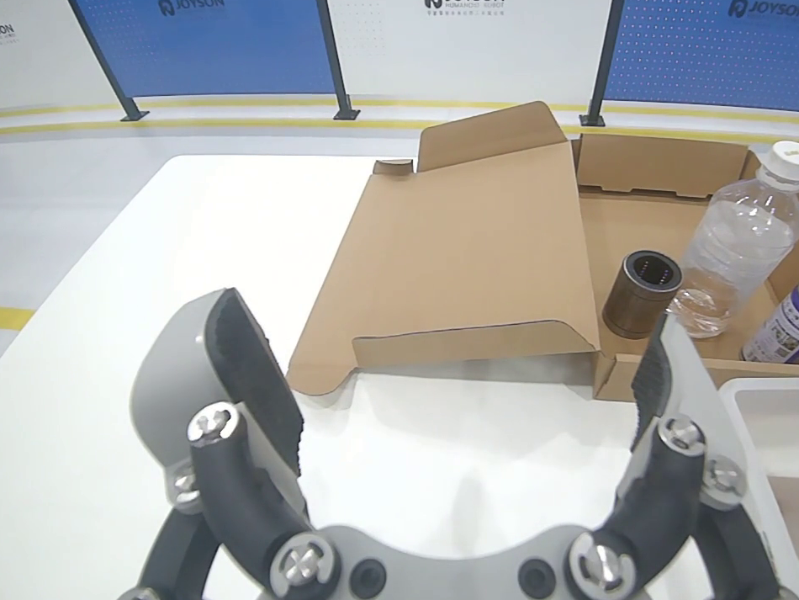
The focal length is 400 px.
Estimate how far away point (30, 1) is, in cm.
215.3
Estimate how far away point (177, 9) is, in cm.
213.2
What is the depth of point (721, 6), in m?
1.872
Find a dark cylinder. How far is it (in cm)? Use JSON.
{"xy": [648, 278], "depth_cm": 35.7}
